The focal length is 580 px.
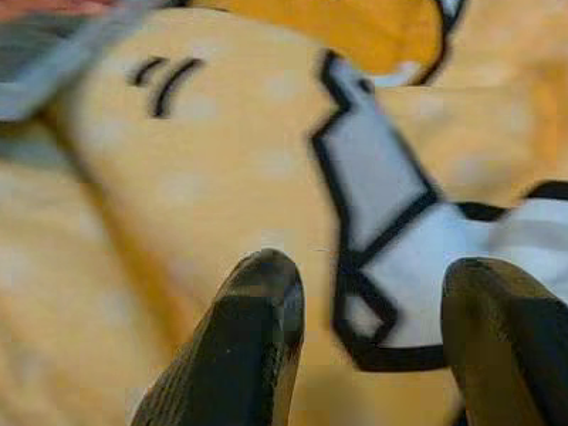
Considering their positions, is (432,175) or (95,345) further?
(432,175)

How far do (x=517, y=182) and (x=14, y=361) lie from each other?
0.498ft

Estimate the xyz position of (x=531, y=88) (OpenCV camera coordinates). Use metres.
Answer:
(0.095, -0.048, 0.214)

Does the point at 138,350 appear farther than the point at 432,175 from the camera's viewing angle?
No

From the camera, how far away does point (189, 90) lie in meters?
0.177

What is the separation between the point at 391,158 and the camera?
6.39 inches

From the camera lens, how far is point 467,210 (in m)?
0.177

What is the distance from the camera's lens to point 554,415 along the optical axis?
6.0 cm

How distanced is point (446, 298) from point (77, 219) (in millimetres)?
104

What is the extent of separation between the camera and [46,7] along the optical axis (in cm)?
20.3

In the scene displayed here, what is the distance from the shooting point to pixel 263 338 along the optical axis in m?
0.072

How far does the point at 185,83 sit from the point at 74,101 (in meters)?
0.034

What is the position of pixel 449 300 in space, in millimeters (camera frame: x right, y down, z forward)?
(33, 17, 111)

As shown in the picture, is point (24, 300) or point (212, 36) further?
point (212, 36)

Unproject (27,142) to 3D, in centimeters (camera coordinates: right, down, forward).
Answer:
(-7.5, -2.1, 17.5)

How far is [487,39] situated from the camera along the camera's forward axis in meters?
0.241

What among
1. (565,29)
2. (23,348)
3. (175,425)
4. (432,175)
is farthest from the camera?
(565,29)

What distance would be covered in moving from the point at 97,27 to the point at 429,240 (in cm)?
13.1

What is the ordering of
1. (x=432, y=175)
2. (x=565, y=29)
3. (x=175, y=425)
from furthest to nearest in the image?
1. (x=565, y=29)
2. (x=432, y=175)
3. (x=175, y=425)

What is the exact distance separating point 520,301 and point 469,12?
0.213 meters

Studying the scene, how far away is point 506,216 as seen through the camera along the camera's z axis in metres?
0.172

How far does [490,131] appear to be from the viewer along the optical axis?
199 millimetres
